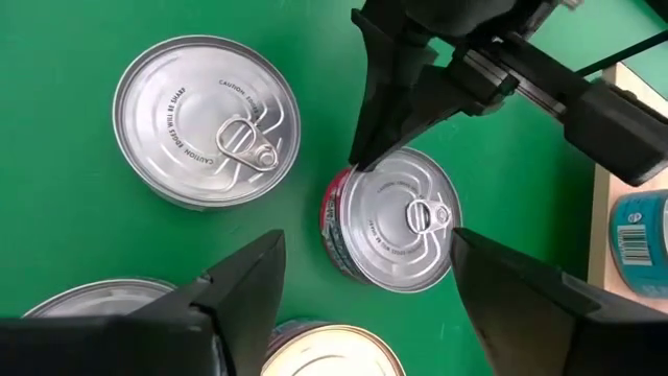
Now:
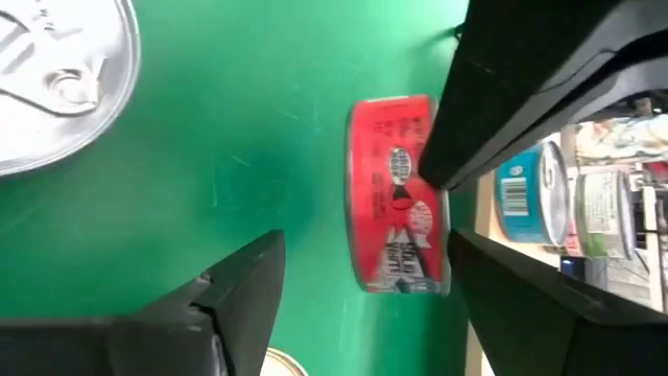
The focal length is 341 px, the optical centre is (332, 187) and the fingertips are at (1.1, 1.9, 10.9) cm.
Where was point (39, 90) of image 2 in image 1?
[254, 158]
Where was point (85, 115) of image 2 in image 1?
[270, 172]
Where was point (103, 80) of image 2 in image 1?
[281, 152]
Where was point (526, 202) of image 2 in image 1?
[648, 251]
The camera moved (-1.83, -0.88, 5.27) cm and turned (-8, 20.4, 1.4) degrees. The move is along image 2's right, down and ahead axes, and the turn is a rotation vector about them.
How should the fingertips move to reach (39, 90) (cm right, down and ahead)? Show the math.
Same point in image 1: (254, 158)
Lens distortion: small
With the camera's turn undone = (254, 158) rotated by (8, -20.4, -1.4) degrees = (102, 103)
Parallax in x = 102 − 39 = 63 px
Pixels from centre = 102 − 332 = -230 px
Depth = (focal length × move right − pixels from centre × move ahead) ÷ parallax = (341 × (-1.83) − (-230) × 5.27) ÷ 63 = (-624.03 − (-1212.1)) ÷ 63 = 588.07 ÷ 63 = 9.3 cm
Right of the camera = (x − centre x) × depth ÷ focal length = (39 − 332) × 9.3 ÷ 341 = -8.0 cm
Down from the camera = (y − centre y) × depth ÷ focal length = (90 − 187) × 9.3 ÷ 341 = -2.6 cm
From the fingertips = (right, down, depth) − fingertips = (-8.0, -2.6, 9.3) − (1.1, 1.9, 10.9) = (-9.1, -4.5, -1.6) cm
Between the fingers? no
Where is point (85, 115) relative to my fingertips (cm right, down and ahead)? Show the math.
Same point in image 1: (270, 172)
Lens distortion: too large to triangulate
Estimated depth ≈ 10.1 cm
Right of the camera = (x − centre x) × depth ÷ focal length = (85 − 332) × 10.1 ÷ 341 = -7.3 cm
Down from the camera = (y − centre y) × depth ÷ focal length = (115 − 187) × 10.1 ÷ 341 = -2.1 cm
From the fingertips = (right, down, depth) − fingertips = (-7.3, -2.1, 10.1) − (1.1, 1.9, 10.9) = (-8.4, -4.0, -0.8) cm
Between the fingers? no
